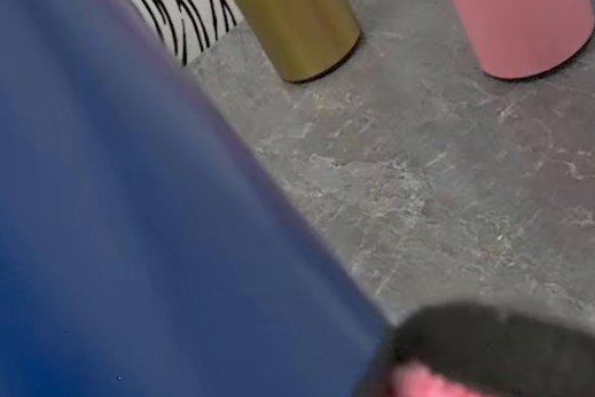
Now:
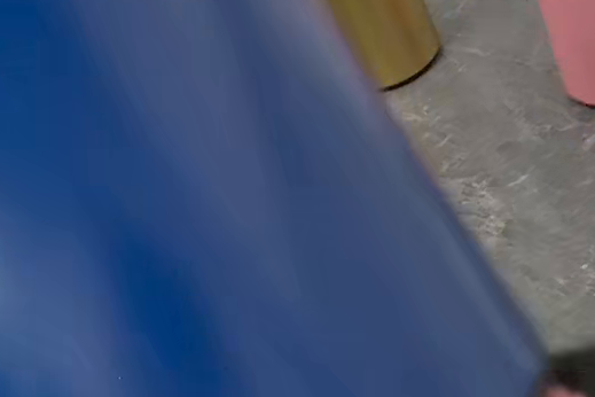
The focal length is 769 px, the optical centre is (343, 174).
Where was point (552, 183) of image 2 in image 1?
[468, 158]
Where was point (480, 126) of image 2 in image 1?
[400, 109]
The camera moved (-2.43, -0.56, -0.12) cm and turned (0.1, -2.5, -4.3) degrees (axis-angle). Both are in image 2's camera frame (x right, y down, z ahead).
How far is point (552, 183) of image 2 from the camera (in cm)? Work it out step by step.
Match in image 1: (468, 158)
Lens distortion: small
Corrected for the turn = (468, 158) rotated by (-0.1, 2.5, 4.3) degrees = (503, 170)
Disparity in x = 503 - 552 = -49 px
Pixels from centre = 503 - 343 = 160 px
Depth = (focal length * move right - pixels from centre * move ahead) / disparity = (769 * (-2.43) - 160 * (-0.12)) / (-49) = (-1868.67 - (-19.2)) / (-49) = -1849.47 / (-49) = 37.7 cm
